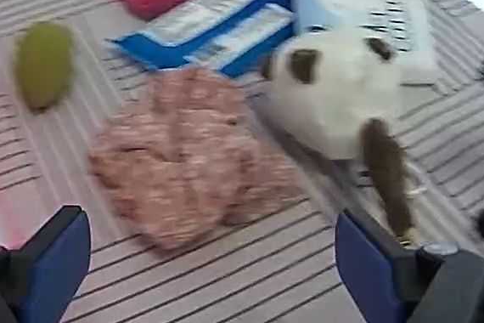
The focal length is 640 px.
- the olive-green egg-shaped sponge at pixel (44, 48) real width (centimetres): 4
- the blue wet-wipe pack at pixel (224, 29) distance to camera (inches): 17
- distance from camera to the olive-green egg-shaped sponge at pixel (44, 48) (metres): 0.38
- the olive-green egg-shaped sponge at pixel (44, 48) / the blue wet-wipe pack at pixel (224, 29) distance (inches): 5
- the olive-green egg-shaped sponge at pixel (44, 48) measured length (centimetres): 6
